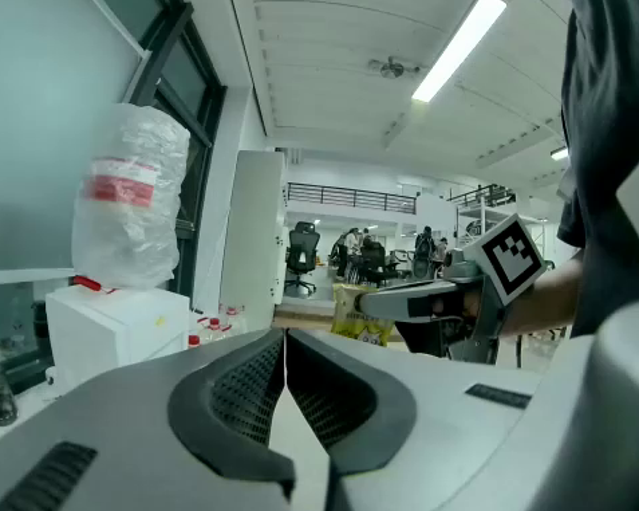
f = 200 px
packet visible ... Yes
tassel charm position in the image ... Can't see any tassel charm
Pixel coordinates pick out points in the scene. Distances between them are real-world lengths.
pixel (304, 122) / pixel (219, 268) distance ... 2.62 m
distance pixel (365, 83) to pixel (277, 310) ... 3.20 m
